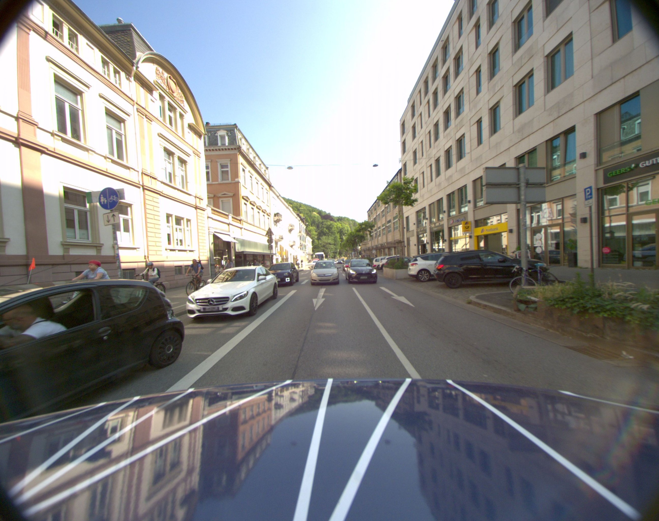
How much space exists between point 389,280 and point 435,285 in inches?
175

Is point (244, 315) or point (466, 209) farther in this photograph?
point (466, 209)

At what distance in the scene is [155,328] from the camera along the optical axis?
348 cm

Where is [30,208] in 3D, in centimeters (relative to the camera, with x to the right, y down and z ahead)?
(-1028, -187, 793)

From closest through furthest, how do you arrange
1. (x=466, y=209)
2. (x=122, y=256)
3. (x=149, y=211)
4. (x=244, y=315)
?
(x=244, y=315) → (x=122, y=256) → (x=149, y=211) → (x=466, y=209)

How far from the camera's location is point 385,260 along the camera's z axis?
24581 millimetres

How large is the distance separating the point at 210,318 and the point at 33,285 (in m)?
7.33

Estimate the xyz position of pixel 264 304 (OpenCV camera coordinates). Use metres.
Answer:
(-2.65, 1.63, 9.21)

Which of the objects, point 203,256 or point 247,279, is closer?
point 247,279

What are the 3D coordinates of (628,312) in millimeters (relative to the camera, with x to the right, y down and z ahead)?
(4806, 794, 3731)

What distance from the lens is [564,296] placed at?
5227 millimetres

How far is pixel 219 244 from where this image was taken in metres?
23.9

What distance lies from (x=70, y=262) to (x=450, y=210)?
29671 millimetres

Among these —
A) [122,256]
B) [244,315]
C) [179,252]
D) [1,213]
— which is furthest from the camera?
[179,252]

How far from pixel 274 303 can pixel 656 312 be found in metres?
9.19

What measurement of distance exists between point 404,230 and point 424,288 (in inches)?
1272

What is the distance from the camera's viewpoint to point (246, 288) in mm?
7058

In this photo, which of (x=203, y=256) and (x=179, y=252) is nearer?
(x=179, y=252)

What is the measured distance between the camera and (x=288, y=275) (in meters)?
14.1

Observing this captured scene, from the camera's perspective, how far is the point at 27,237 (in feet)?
25.7

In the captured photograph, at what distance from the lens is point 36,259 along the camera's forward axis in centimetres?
800

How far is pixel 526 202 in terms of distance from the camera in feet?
23.1

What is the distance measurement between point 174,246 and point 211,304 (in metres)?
11.8
